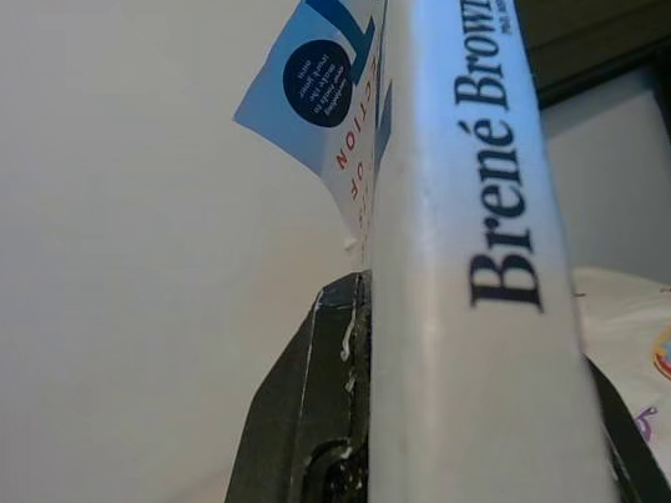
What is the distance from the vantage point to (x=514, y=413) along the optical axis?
0.052 metres

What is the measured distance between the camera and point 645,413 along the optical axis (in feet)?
1.630

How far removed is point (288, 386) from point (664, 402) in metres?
0.568

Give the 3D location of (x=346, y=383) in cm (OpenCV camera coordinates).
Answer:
(0.1, 1.7, 6.7)

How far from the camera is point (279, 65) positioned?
156 mm

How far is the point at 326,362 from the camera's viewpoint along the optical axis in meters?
0.070

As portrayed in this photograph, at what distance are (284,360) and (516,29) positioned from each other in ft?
0.182

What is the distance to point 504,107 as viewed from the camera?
6.2 cm

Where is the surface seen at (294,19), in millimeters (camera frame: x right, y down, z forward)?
(-12, -69, 148)

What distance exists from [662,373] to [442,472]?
0.617 meters

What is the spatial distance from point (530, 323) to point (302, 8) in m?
0.125

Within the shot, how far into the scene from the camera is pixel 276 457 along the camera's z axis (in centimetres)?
6.2

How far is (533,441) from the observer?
0.051 m

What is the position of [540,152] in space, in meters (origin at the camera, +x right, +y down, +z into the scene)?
(0.025, -0.012, 0.061)

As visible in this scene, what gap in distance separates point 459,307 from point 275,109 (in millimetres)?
124

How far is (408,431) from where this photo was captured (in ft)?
0.175

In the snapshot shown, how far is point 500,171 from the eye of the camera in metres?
0.061

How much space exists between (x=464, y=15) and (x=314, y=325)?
0.048 m
